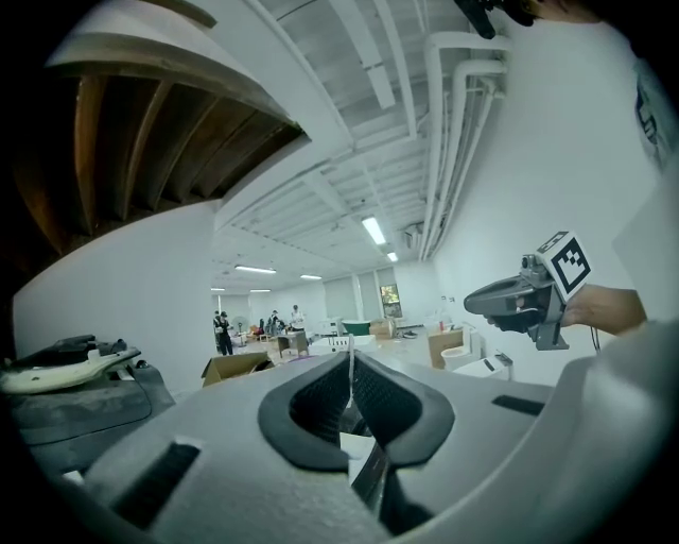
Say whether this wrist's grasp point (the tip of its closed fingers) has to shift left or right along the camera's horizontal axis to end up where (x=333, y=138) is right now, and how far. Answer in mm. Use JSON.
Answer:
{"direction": "left", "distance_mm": 94}

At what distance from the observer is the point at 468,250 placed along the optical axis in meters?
2.095

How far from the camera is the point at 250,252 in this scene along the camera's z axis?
332.2 centimetres

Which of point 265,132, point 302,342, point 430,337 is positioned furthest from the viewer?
point 302,342

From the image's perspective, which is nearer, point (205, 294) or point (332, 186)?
point (205, 294)

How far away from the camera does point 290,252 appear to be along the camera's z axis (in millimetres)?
3724

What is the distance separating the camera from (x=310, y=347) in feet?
11.711

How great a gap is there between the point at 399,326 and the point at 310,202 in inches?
184.98

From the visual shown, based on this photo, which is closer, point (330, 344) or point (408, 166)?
point (408, 166)

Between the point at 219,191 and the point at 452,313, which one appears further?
the point at 452,313

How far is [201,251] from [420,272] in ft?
17.653

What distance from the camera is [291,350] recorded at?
4.630 m

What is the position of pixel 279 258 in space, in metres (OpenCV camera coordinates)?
(-1.730, -0.355, 4.034)

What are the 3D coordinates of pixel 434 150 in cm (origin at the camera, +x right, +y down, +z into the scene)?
(72.2, -98.9, 101.5)

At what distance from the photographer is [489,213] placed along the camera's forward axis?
4.234 ft

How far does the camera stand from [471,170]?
54.43 inches

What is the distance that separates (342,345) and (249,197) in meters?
3.087

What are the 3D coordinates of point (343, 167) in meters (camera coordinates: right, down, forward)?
(-0.023, -1.157, 1.584)

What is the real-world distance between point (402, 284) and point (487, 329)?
3.482 metres

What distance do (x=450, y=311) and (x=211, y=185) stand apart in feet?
16.873

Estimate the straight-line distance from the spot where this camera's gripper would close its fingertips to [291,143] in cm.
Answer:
155.2

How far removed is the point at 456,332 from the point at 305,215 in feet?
10.343

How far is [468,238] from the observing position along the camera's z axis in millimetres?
2020

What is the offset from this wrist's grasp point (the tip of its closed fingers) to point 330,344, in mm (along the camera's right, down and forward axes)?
(-338, 1566, 3274)

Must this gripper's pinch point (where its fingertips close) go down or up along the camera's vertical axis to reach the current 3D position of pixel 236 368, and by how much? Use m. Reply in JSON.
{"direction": "down", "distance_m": 0.686}

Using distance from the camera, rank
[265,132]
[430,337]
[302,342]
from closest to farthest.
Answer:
1. [265,132]
2. [430,337]
3. [302,342]

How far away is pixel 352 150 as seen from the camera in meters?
1.109
